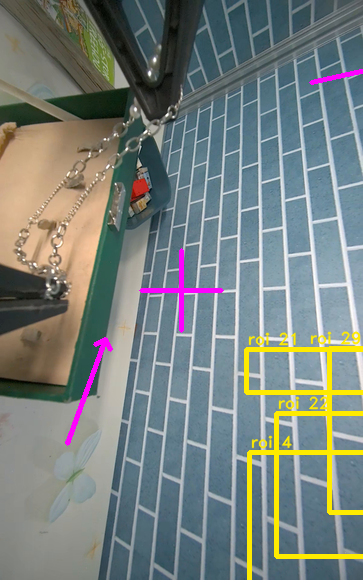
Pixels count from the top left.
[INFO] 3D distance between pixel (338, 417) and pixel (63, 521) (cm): 41.5
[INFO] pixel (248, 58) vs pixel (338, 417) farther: pixel (248, 58)
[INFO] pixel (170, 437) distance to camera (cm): 38.0
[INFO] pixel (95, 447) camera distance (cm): 36.5
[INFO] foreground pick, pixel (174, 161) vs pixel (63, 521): pixel (63, 521)
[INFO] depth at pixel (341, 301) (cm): 32.3
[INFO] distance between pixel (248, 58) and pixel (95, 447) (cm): 97.4
